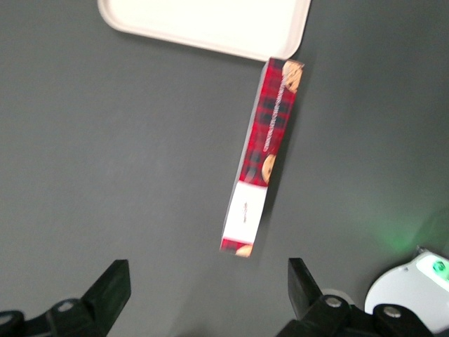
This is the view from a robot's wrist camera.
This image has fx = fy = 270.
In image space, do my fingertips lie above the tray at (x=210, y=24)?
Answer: No.
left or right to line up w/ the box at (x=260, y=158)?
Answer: Right.
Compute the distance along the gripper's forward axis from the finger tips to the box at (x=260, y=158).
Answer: 6.3 inches.
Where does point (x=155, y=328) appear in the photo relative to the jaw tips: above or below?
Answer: Below.
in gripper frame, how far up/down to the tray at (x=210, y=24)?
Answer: Up: 8.4 inches.
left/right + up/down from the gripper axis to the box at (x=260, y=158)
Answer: Right: 2.1 inches, then up: 1.7 inches.
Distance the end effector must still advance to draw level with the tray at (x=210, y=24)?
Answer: 9.3 inches.
